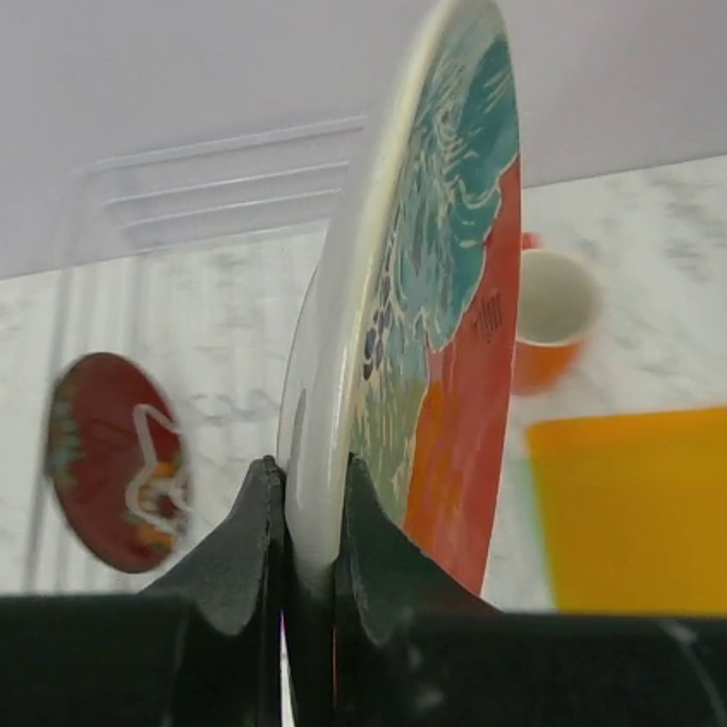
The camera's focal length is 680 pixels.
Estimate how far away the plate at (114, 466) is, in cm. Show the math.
Actual span ≈ 15.1 cm
Opposite edges: (116, 356), (116, 568)
Apparent span = 568 - 356 = 212 px
Distance from the camera = focal length · actual span / apparent span = 680 · 15.1 / 212 = 48.4 cm
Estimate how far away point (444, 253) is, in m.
0.216
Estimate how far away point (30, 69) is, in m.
0.484
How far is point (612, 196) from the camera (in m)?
0.629
